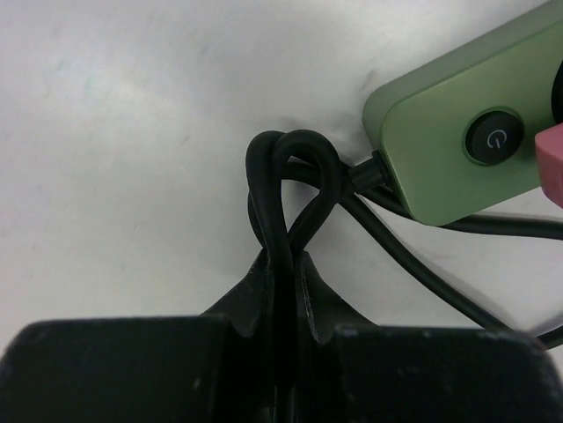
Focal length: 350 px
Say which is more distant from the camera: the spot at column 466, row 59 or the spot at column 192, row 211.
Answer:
the spot at column 192, row 211
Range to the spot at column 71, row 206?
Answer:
0.150 m
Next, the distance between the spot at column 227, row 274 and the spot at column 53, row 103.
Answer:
0.099 m
